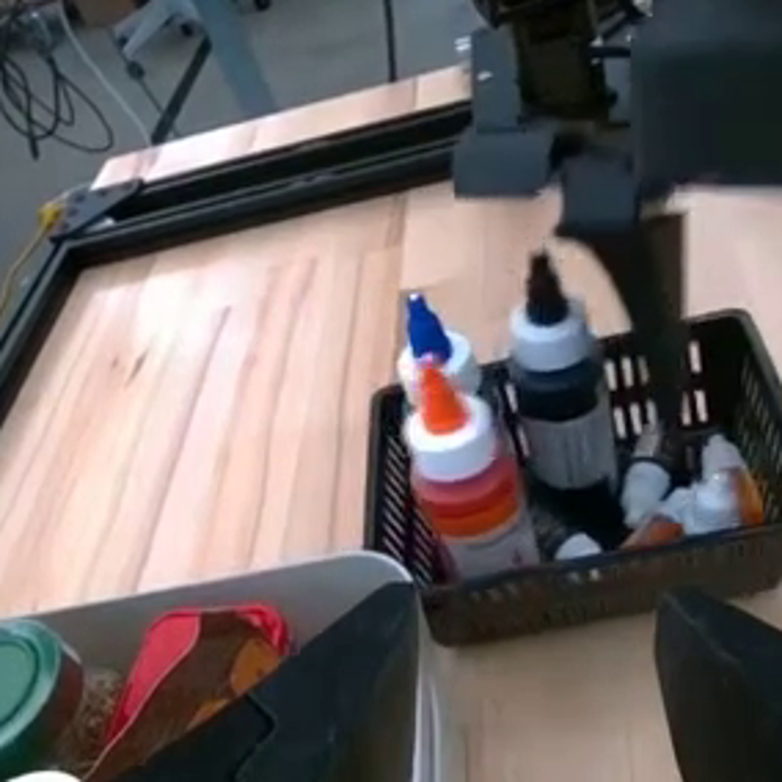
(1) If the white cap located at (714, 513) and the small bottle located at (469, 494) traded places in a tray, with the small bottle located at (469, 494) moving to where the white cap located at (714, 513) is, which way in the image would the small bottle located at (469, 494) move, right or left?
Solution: right
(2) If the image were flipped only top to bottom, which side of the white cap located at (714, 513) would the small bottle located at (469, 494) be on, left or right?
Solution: left
